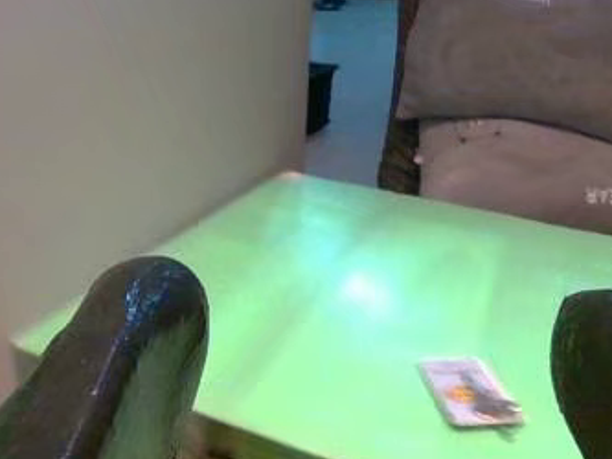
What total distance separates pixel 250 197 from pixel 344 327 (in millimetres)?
299

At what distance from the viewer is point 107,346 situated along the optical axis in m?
0.075

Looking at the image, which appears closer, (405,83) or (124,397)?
(124,397)

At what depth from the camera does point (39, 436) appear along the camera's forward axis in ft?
0.212

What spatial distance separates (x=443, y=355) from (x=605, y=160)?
605mm

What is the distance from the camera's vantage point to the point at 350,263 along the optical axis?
0.701 m

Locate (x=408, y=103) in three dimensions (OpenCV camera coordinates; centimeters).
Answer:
(15.2, -18.3, 108.6)

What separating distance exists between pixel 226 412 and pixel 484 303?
0.257 m

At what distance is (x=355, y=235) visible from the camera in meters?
0.765

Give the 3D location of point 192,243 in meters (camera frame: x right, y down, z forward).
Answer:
(-0.109, 0.014, 0.721)

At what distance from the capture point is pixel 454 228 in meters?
0.792

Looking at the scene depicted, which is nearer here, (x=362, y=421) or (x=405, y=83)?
(x=362, y=421)

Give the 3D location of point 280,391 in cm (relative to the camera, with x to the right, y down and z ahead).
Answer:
(-1.7, 11.0, 50.0)

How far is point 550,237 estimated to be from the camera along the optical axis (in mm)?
785

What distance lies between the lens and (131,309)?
84 mm

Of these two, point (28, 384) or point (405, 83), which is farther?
point (405, 83)

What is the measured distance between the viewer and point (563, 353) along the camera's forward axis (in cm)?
10.4

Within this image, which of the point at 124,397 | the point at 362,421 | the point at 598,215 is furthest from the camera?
the point at 598,215

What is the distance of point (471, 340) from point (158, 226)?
0.322 metres

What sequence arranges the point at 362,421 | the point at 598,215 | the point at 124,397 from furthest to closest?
the point at 598,215
the point at 362,421
the point at 124,397

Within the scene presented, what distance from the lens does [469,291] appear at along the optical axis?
25.68 inches

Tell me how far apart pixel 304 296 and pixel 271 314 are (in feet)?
0.146
